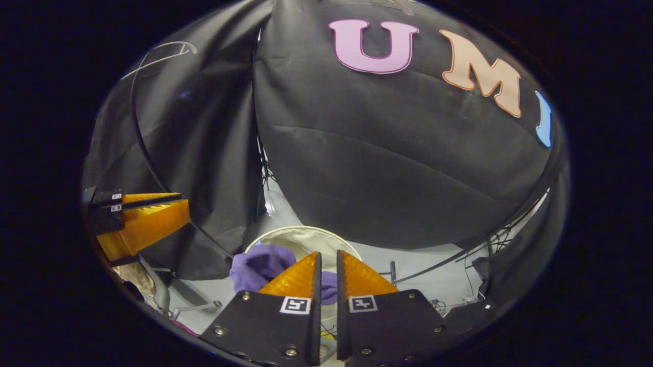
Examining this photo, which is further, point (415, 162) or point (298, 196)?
point (298, 196)

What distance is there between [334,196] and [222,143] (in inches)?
21.94

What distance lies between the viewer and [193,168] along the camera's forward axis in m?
0.540

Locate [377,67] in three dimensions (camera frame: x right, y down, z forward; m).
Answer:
(0.159, -0.432, 0.366)

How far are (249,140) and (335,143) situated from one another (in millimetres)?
384

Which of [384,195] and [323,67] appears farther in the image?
[384,195]

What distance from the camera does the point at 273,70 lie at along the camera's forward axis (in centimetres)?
46.5

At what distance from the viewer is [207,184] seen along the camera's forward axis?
632 mm

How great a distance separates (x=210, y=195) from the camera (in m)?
0.688

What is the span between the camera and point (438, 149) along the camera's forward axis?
44.8cm

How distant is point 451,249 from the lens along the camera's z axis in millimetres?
1111

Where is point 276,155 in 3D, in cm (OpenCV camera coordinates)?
(-21.7, -15.1, 65.1)

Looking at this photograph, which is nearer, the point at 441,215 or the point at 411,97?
the point at 411,97

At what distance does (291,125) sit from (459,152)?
1.994ft

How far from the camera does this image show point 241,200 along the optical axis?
75.9cm

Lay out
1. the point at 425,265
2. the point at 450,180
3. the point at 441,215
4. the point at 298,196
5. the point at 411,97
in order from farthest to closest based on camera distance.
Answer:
the point at 425,265
the point at 298,196
the point at 441,215
the point at 450,180
the point at 411,97

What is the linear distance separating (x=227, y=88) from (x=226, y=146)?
0.287 metres

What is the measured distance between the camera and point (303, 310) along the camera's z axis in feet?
0.186

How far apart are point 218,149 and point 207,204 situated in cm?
38.7

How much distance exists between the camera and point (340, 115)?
48.5cm

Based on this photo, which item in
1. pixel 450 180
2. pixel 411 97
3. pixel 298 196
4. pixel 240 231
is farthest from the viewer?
pixel 240 231

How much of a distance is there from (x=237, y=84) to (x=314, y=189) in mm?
645

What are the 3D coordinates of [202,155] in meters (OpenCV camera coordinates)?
(-0.519, -0.151, 0.517)
